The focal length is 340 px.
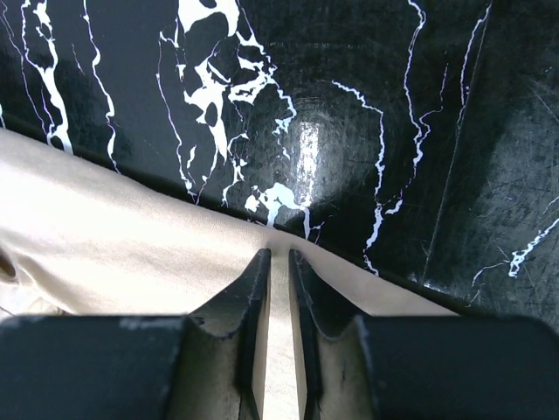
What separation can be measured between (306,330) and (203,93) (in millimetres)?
109

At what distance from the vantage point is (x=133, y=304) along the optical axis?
7.85 inches

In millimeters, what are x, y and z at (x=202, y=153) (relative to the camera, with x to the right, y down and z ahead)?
(-36, -27, 153)

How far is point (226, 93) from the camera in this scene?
138 millimetres

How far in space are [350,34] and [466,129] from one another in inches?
1.94

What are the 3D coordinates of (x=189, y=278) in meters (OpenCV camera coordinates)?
(-0.049, 0.034, 0.177)

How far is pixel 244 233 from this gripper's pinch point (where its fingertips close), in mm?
20

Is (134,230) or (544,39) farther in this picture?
(134,230)

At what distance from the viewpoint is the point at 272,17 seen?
4.78 inches

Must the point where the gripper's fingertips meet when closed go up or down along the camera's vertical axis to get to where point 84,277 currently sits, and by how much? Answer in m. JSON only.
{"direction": "down", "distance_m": 0.019}

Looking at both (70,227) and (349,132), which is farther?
(70,227)

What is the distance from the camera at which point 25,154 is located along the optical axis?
187 millimetres

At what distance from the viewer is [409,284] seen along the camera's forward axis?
13.6cm

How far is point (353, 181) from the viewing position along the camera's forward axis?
0.13 metres

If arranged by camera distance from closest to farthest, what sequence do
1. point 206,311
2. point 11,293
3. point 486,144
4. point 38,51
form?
point 206,311 < point 486,144 < point 38,51 < point 11,293

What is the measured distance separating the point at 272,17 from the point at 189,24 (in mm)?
36

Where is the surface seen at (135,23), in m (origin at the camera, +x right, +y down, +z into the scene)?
(-0.063, -0.081, 0.144)

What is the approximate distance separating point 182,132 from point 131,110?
0.03 m

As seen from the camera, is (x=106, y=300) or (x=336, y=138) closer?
(x=336, y=138)

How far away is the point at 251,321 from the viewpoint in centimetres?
7.9

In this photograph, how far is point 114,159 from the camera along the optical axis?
0.18 meters

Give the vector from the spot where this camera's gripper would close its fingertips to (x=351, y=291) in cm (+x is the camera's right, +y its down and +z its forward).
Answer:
(3.0, 1.3, -0.6)

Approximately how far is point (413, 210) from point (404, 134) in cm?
2.8

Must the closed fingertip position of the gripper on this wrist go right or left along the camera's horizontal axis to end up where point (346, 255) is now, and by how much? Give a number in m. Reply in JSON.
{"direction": "right", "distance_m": 0.028}

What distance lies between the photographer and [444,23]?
0.10 meters

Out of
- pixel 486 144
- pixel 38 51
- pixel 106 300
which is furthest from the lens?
pixel 106 300

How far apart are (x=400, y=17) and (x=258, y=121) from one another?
0.06 m
